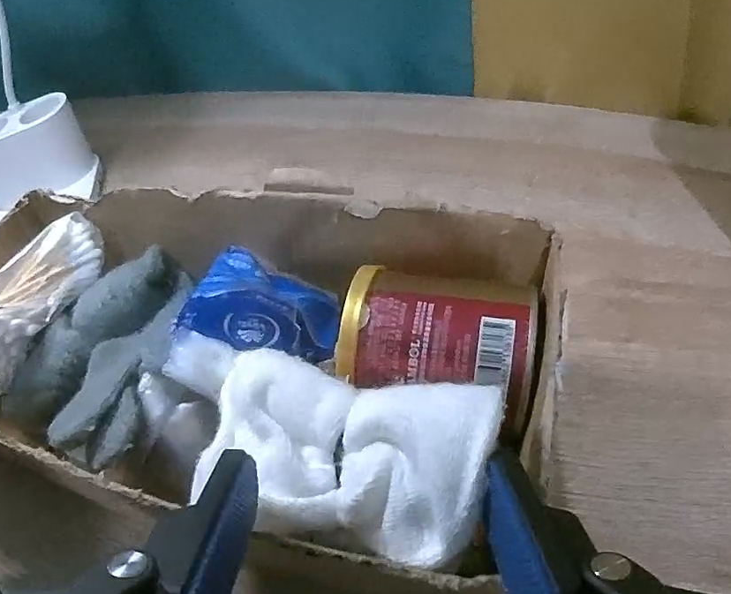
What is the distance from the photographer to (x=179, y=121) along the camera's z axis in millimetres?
437

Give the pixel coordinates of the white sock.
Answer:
(375, 455)

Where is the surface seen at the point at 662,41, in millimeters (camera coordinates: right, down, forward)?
(212, -186, 317)

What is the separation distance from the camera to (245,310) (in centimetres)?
18.6

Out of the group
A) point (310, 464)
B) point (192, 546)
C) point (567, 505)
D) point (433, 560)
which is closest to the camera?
point (192, 546)

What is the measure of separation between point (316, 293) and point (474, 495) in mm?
122

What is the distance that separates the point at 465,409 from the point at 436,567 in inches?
1.48

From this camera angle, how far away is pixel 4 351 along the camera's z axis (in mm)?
190

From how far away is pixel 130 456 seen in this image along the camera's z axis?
158mm

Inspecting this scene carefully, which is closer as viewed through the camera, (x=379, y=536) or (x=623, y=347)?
(x=379, y=536)

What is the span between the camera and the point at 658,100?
14.16 inches

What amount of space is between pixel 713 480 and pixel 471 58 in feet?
1.12

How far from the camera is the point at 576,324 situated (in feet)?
0.78

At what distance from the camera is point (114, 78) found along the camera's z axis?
1.577ft

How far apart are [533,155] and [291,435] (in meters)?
0.27

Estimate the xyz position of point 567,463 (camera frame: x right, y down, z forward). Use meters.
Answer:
(0.076, 0.063, 0.189)

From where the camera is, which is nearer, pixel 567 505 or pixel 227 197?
pixel 567 505

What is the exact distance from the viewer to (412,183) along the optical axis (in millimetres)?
331
